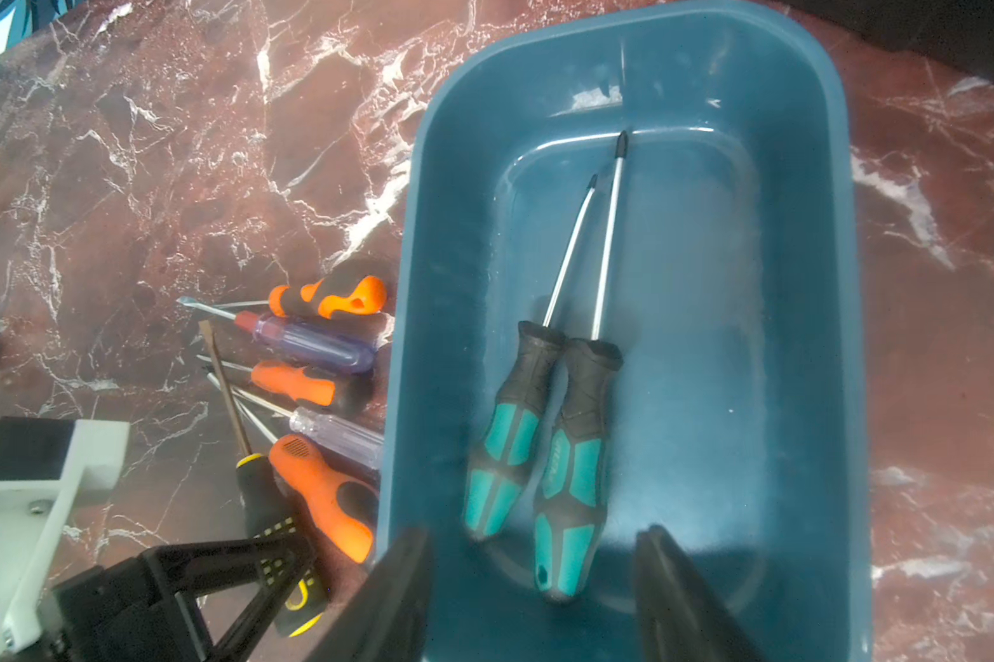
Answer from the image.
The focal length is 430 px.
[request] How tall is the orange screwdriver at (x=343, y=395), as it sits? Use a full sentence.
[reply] In this pose, the height of the orange screwdriver at (x=343, y=395) is 2.4 centimetres.
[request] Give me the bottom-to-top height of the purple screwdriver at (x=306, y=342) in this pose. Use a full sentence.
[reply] As it sits, the purple screwdriver at (x=306, y=342) is 1.8 centimetres tall.
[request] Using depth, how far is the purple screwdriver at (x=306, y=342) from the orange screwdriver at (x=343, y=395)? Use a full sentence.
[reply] Taking depth into account, the purple screwdriver at (x=306, y=342) and the orange screwdriver at (x=343, y=395) are 4.4 centimetres apart.
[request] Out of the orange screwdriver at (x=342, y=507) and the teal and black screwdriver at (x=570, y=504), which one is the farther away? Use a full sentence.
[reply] Ranking the orange screwdriver at (x=342, y=507) and the teal and black screwdriver at (x=570, y=504) by depth, the farther comes out as the orange screwdriver.
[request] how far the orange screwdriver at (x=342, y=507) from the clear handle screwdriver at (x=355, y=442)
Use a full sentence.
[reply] The vector from the orange screwdriver at (x=342, y=507) to the clear handle screwdriver at (x=355, y=442) has a length of 3.2 centimetres.
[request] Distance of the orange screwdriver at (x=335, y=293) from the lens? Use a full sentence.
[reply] Measured from the camera, the orange screwdriver at (x=335, y=293) is 25.2 centimetres away.
